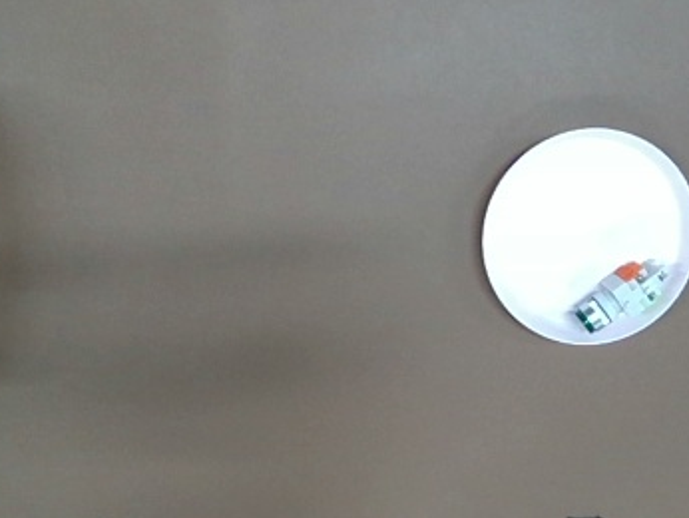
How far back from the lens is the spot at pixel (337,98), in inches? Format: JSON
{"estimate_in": 25.1}
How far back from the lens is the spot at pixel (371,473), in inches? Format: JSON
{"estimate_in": 27.4}
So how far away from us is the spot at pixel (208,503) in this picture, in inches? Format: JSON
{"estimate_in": 27.8}
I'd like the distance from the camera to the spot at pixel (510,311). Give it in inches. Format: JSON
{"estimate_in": 25.6}
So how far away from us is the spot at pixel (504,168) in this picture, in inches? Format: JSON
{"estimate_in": 25.4}
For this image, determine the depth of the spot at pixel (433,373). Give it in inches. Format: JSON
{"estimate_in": 26.7}
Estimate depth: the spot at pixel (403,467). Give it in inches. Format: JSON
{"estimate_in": 27.4}
